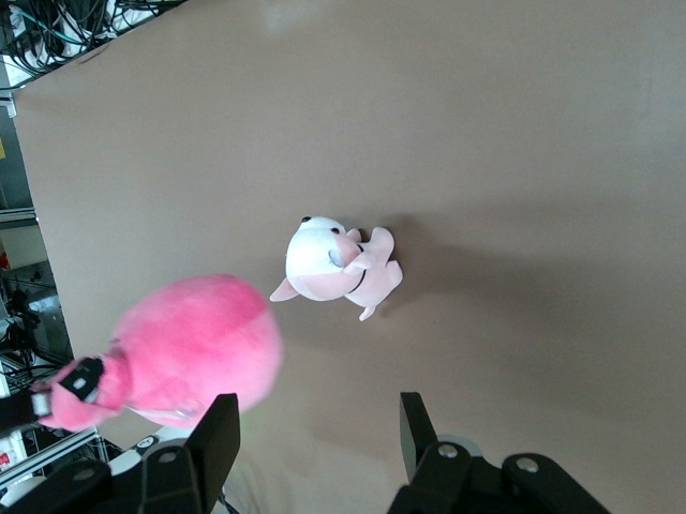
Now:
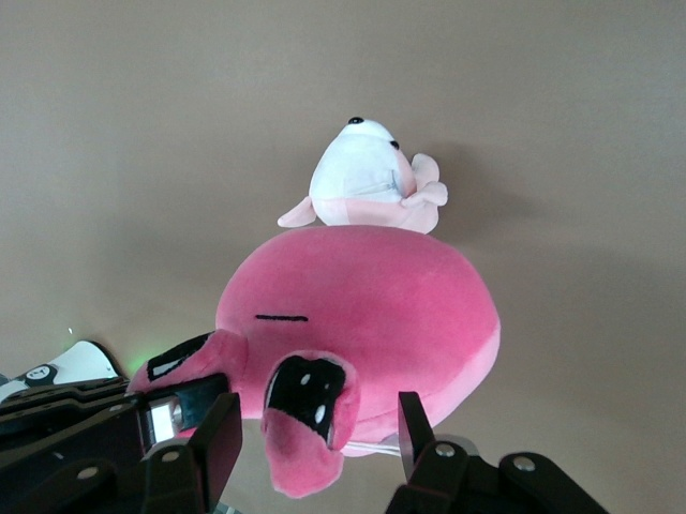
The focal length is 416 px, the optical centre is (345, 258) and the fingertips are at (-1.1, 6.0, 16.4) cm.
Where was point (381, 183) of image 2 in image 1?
[324, 261]
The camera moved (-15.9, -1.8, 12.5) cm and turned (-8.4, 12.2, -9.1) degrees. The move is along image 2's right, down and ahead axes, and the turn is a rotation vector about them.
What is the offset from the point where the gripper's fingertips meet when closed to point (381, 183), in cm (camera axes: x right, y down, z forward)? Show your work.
In image 1: (324, 261)
Lens distortion: small
Without the rotation = (324, 261) rotated by (8.4, -12.2, 9.1) degrees = (237, 188)
Disparity in x = 237 - 381 = -144 px
Pixels from centre = 237 - 345 = -108 px
Depth = (focal length * move right - pixels from centre * move ahead) / disparity = (416 * (-15.9) - (-108) * 12.5) / (-144) = (-6614.4 - (-1350)) / (-144) = -5264.4 / (-144) = 36.6 cm
Right of the camera = (x - centre x) * depth / focal length = (381 - 345) * 36.6 / 416 = 3.2 cm
Down from the camera = (y - centre y) * depth / focal length = (183 - 258) * 36.6 / 416 = -6.6 cm
From the fingertips = (right, down, depth) - fingertips = (3.2, -6.6, 36.6) - (-1.1, 6.0, 16.4) = (4.3, -12.6, 20.2) cm
Is that point where the fingertips would close? no
